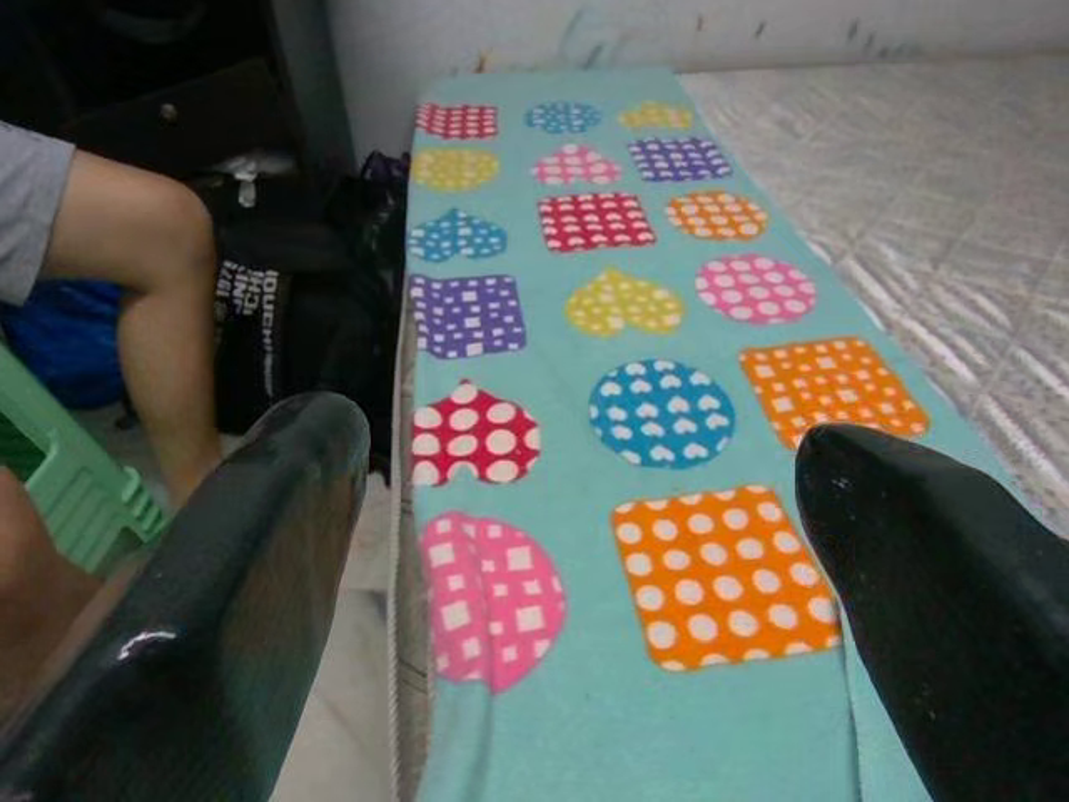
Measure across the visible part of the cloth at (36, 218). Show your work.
Real size ≈ 15.4 cm
Edges: (36, 134), (36, 279)
Size in pixels = 279 - 134 = 145 px
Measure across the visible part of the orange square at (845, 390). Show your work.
Real size ≈ 13.7 cm
Edges: (759, 399), (902, 385)
Size in pixels = √((902 - 759)² + (399 - 385)²) = 144 px
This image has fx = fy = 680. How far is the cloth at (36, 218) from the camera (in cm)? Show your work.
Distance = focal length × real size / size in pixels = 680 × 15.4 / 145 = 72.2 cm
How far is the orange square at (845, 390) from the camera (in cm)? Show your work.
Distance = focal length × real size / size in pixels = 680 × 13.7 / 144 = 64.7 cm
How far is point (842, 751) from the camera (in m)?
0.39
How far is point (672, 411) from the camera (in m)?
0.62
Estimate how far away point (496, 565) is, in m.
0.50
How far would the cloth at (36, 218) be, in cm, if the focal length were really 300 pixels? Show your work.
Distance = focal length × real size / size in pixels = 300 × 15.4 / 145 = 31.9 cm
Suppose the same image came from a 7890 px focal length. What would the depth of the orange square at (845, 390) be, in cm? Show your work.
Distance = focal length × real size / size in pixels = 7890 × 13.7 / 144 = 750.6 cm
